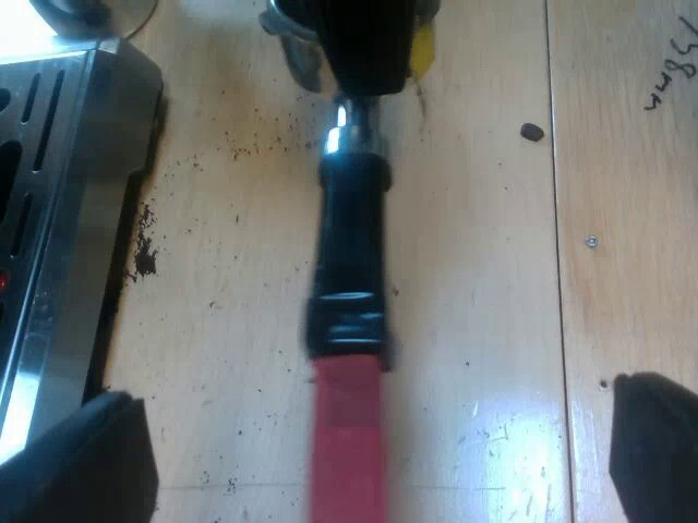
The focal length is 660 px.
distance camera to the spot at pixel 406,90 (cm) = 39.2
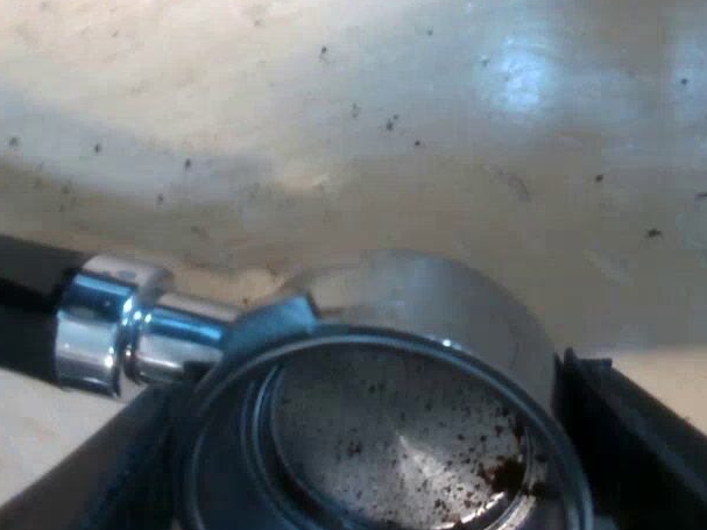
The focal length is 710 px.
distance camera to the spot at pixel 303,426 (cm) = 12.6
